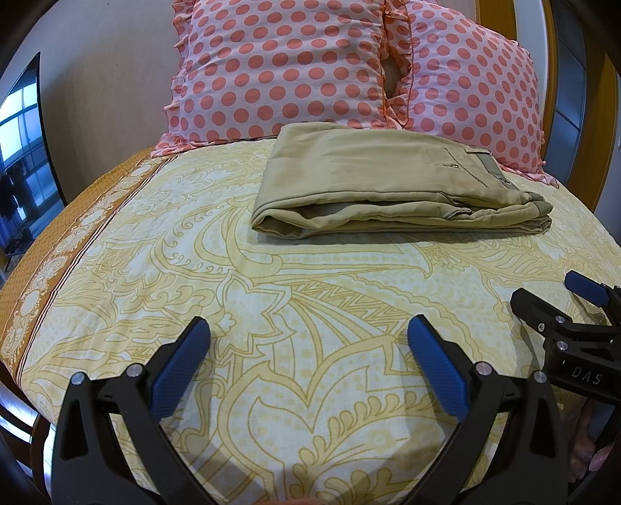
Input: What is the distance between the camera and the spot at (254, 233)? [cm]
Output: 18.0 centimetres.
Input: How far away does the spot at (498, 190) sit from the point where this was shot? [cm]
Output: 18.2 centimetres.
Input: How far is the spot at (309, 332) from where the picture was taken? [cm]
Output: 11.8 centimetres.
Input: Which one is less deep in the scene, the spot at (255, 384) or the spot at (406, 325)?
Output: The spot at (255, 384).
